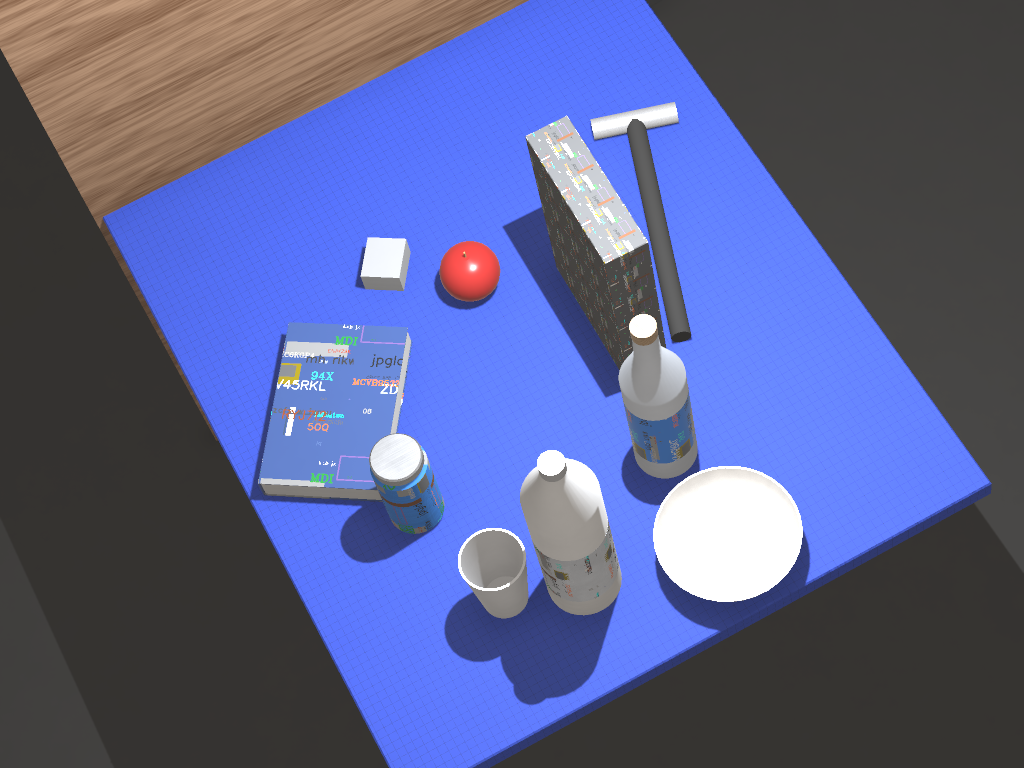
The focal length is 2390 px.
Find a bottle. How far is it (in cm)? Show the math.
Location: (657, 403)
Endpoints: (623, 401), (688, 390)
Apparent size = √((688 - 623)² + (401 - 390)²) = 66 px
Real size ≈ 7.4 cm
Depth = focal length × real size / apparent size = 2390 × 7.4 / 66 = 268.0 cm
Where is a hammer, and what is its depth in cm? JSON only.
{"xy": [652, 202], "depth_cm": 298.7}
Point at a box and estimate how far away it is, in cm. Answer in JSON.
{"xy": [593, 237], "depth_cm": 265.8}
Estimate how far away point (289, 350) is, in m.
2.950
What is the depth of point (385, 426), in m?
2.881
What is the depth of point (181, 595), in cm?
356.7
